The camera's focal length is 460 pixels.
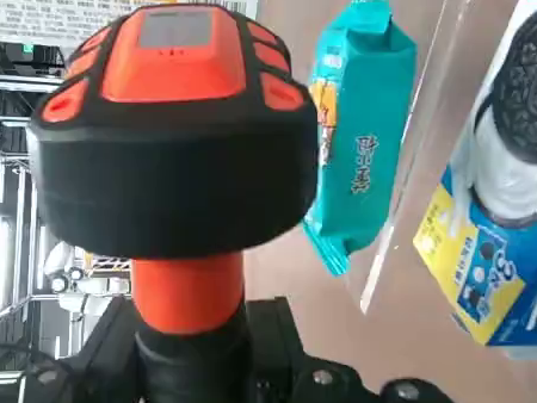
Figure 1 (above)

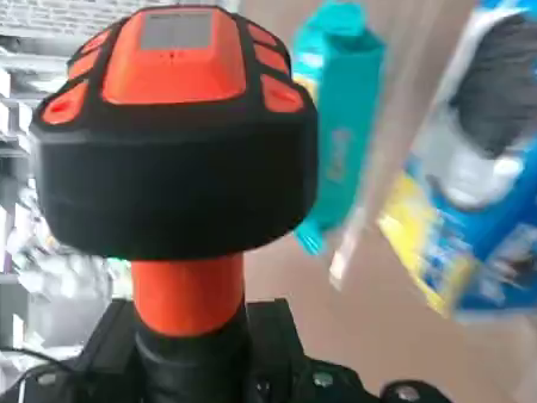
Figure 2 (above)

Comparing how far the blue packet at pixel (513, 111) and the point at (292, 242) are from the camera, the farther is the point at (292, 242).
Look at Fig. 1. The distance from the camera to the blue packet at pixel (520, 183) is 16 cm.
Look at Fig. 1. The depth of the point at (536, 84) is 15 cm.
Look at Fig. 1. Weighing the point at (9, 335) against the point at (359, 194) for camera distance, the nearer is the point at (359, 194).
